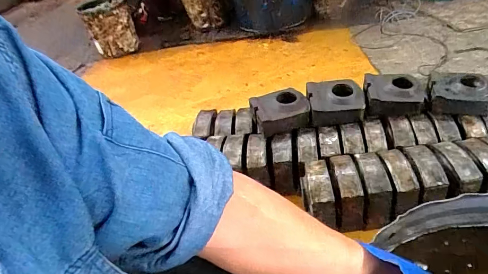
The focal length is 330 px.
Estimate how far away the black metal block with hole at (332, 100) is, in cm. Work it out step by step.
Edge pixels: (309, 102), (365, 102)
Physical size ~ 19.7 cm
Apparent size = 365 - 309 = 56 px
Depth = focal length * physical size / apparent size = 330 * 19.7 / 56 = 116.1 cm
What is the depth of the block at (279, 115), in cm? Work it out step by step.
Edge pixels: (255, 119), (310, 103)
Physical size ~ 19.5 cm
Apparent size = sqrt((310 - 255)**2 + (119 - 103)**2) = 57 px
Depth = focal length * physical size / apparent size = 330 * 19.5 / 57 = 112.9 cm
